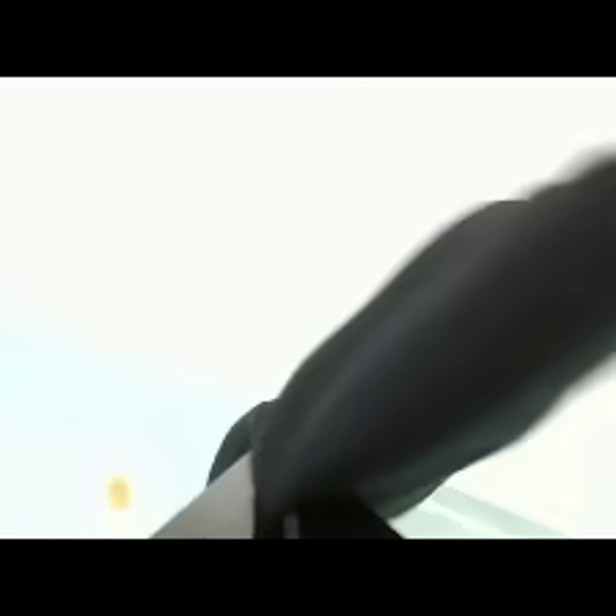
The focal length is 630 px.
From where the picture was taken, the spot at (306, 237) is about 50.3 centimeters away.
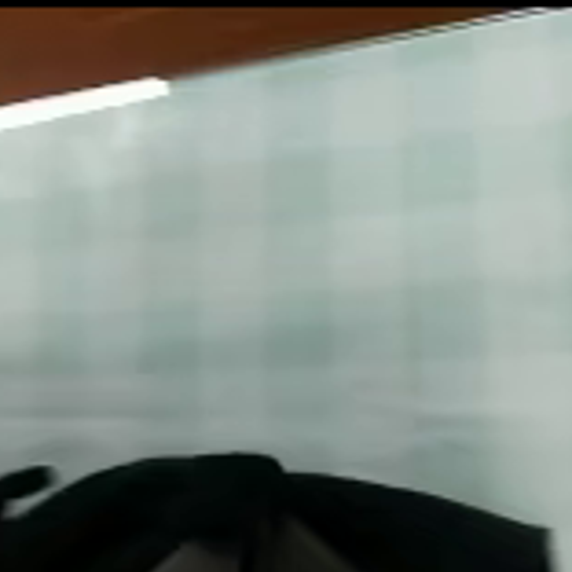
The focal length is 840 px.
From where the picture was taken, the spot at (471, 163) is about 44.9 centimeters away.
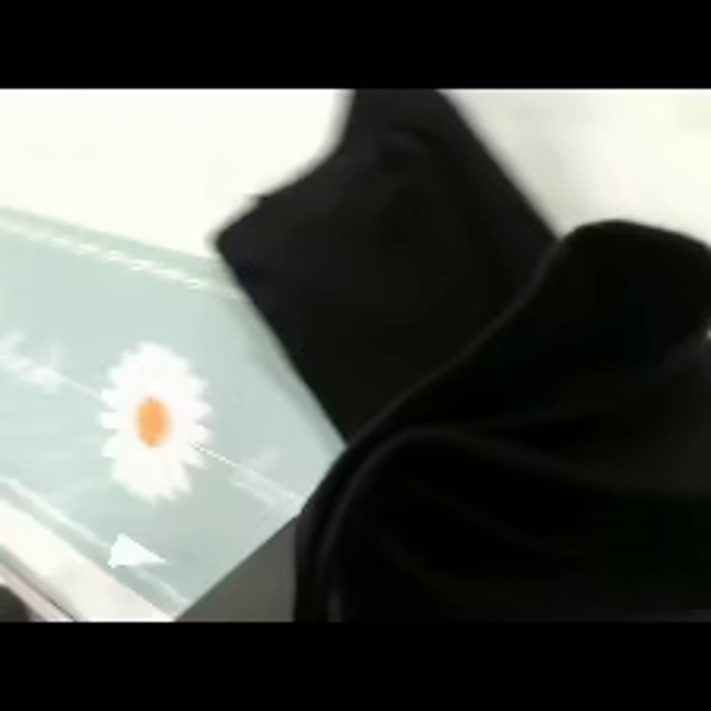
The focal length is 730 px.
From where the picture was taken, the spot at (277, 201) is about 48.8 centimeters away.
